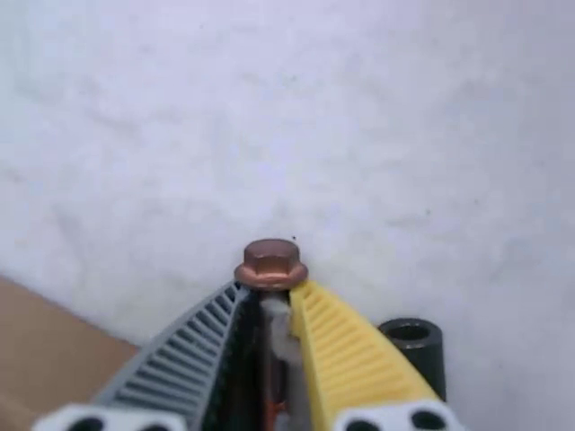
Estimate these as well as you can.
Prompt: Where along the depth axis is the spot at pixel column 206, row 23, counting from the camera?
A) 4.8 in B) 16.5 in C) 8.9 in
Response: A

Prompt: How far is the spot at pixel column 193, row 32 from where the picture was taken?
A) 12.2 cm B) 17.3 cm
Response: A

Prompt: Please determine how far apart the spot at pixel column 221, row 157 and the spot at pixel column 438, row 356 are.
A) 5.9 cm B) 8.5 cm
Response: B

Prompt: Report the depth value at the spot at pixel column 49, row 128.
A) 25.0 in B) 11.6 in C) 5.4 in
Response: C

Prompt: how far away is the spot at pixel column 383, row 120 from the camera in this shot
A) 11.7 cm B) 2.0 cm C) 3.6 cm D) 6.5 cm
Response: A

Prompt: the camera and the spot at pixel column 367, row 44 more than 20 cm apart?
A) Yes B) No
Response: B

